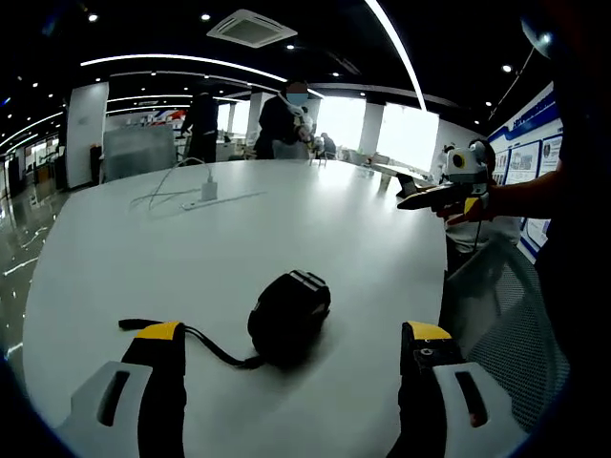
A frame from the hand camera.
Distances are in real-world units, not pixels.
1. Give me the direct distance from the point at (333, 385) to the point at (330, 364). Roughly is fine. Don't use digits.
twenty-seven millimetres
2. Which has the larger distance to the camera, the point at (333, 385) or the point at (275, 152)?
the point at (275, 152)
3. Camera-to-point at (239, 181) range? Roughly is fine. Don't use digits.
seven hundred forty-five millimetres
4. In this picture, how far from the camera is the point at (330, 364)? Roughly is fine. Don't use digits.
one hundred eighty-one millimetres
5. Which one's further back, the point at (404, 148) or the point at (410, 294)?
the point at (404, 148)
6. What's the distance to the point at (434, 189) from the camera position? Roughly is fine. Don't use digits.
three hundred eleven millimetres
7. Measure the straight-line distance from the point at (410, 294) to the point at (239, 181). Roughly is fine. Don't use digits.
six hundred eighty-nine millimetres
